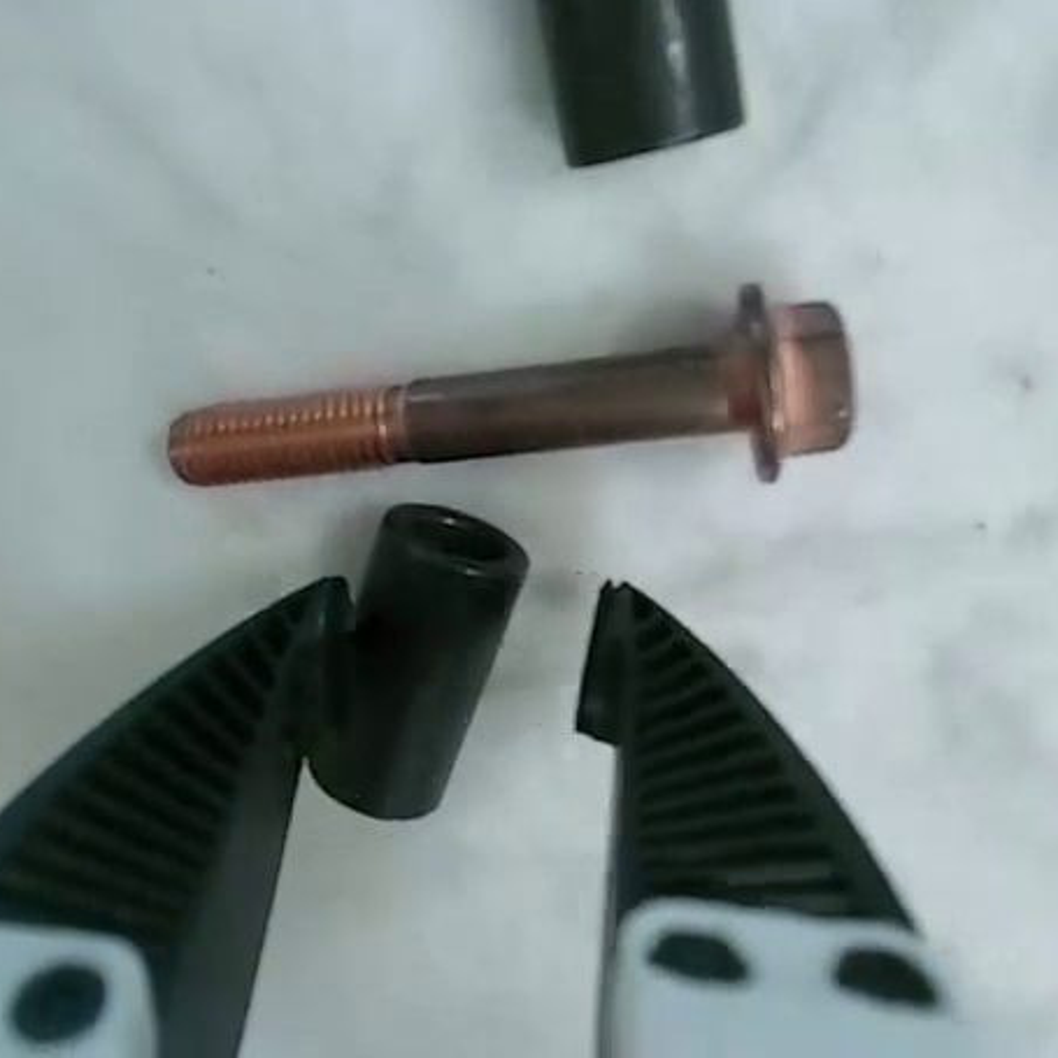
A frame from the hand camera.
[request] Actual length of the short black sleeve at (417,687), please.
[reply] Roughly 39 mm at its longest.
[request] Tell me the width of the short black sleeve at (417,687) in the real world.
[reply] I'd say 18 mm.
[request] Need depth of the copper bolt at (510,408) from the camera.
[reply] Roughly 121 mm from the viewpoint.
